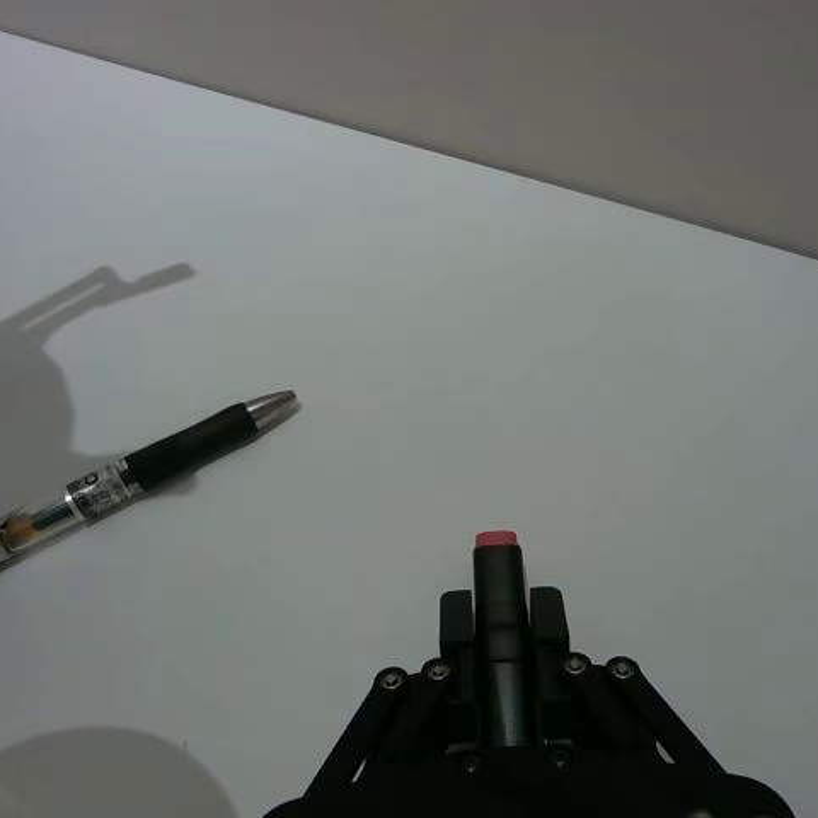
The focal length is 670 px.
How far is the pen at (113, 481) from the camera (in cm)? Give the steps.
True size ≈ 1.4 cm
Endpoints: (105, 464), (126, 505)
Size in the image = √((126 - 105)² + (505 - 464)²) = 46 px
Depth = focal length · true size / size in the image = 670 · 1.4 / 46 = 20.4 cm
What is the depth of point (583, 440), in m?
0.231
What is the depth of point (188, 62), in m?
0.385
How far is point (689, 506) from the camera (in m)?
0.216
